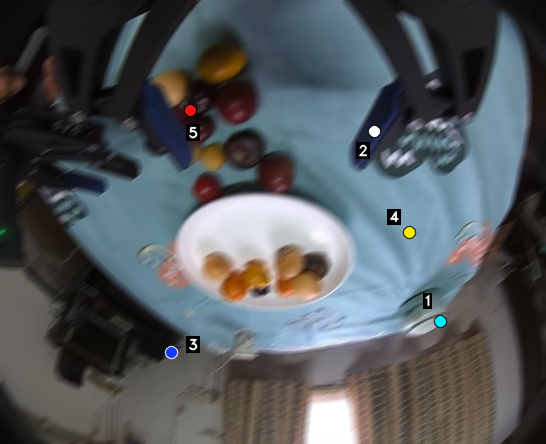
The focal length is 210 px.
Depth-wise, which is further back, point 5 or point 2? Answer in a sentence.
Measured from the camera, the farther of point 5 and point 2 is point 5.
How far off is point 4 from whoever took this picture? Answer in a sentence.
From the look of it, point 4 is 0.281m from the camera.
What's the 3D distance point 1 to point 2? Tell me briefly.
The distance separating point 1 and point 2 is roughly 0.564m.
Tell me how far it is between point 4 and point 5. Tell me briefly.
Point 5 lies at a distance from point 4 of about 0.335m.
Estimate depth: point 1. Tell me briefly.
Point 1 appears at a camera distance of 0.372m.
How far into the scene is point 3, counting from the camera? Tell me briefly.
In this image, the depth of point 3 is roughly 1.176m.
